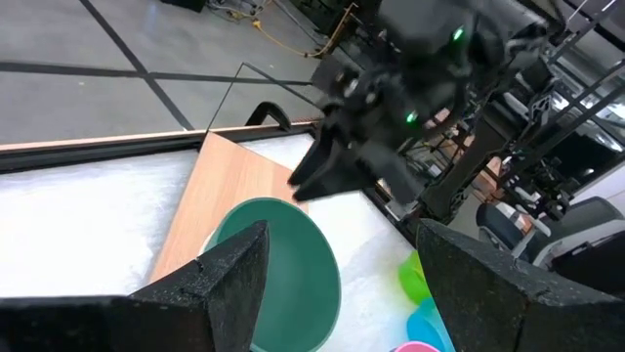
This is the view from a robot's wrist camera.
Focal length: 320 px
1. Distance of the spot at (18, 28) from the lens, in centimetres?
158 cm or so.
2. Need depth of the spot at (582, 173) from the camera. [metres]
2.94 m or so.
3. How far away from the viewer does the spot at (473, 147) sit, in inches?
That's 22 in.
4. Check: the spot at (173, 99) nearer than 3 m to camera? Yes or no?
Yes
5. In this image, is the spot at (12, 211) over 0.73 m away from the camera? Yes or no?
No
